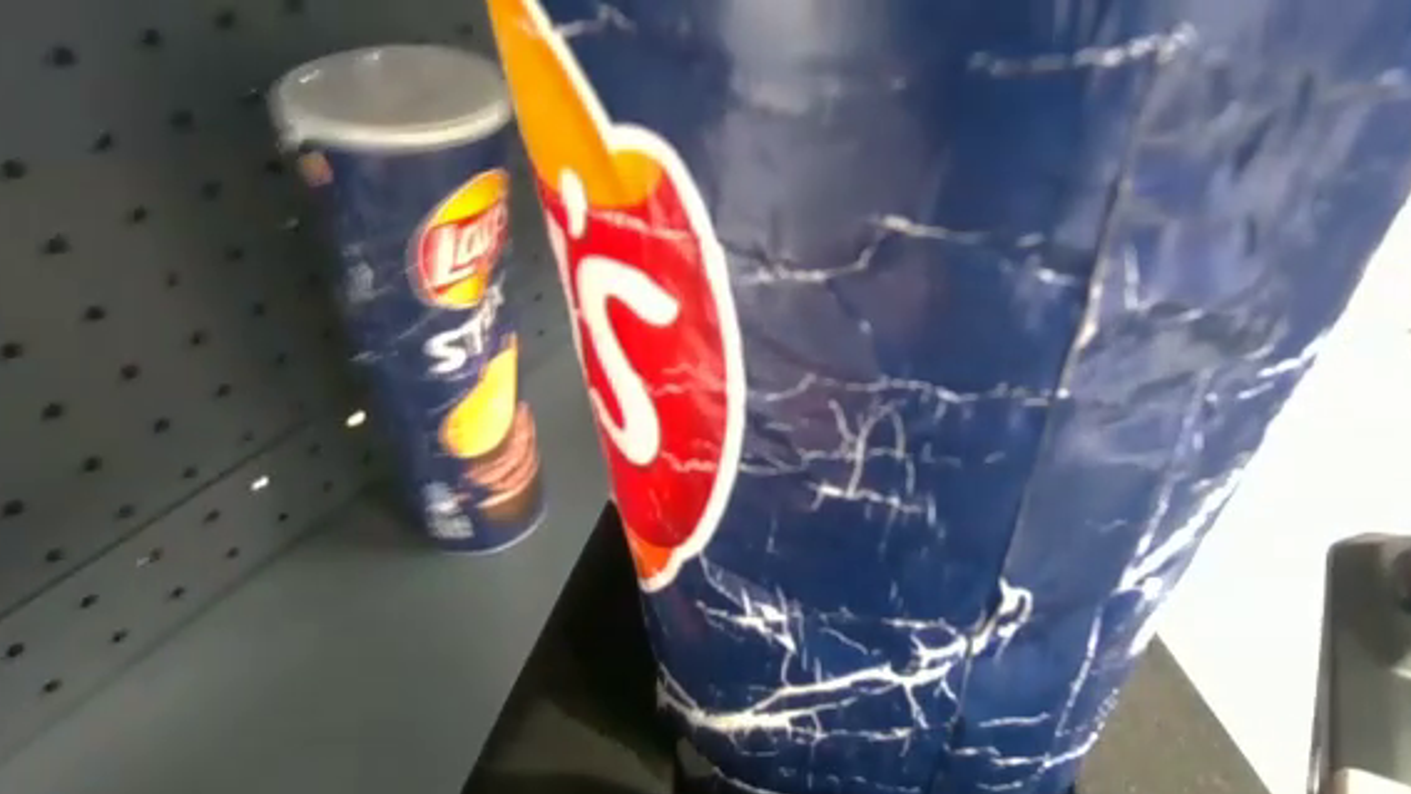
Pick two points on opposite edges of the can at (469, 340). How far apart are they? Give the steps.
True span ≈ 20.7 cm
Edges: (372, 49), (532, 528)
Span in the image = √((532 − 372)² + (528 − 49)²) = 505 px
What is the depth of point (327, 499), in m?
0.37
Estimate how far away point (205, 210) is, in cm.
27.8
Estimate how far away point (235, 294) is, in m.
0.30
